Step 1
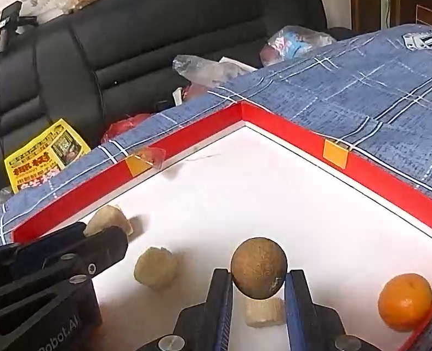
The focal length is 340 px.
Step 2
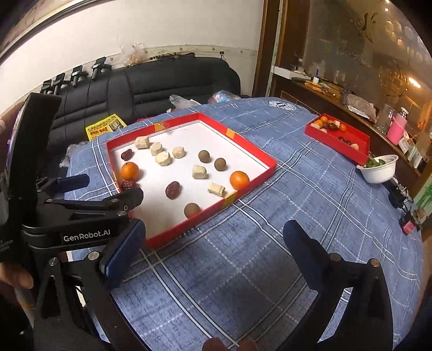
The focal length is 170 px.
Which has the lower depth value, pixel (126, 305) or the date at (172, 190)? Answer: pixel (126, 305)
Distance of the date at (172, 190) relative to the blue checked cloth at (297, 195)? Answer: approx. 22.0 centimetres
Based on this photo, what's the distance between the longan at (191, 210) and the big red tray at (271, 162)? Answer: approx. 17.8 centimetres
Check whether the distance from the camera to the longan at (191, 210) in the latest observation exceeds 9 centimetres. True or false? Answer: true
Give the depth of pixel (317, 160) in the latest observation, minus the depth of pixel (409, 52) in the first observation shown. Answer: -7.5 centimetres
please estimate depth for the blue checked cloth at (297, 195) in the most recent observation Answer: approx. 27.8 centimetres
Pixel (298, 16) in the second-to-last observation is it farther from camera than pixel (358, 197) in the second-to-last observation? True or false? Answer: true
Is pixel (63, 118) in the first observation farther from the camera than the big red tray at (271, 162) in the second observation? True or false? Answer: true
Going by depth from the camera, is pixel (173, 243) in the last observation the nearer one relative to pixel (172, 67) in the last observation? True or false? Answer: true
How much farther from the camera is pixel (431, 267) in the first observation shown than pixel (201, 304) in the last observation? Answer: 3.3 centimetres
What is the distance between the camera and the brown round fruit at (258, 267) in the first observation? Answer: approx. 11.2 centimetres
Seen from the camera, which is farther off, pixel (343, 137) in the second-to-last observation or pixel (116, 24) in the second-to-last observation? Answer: pixel (116, 24) in the second-to-last observation
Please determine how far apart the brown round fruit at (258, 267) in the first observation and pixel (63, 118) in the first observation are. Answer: approx. 105.5 centimetres
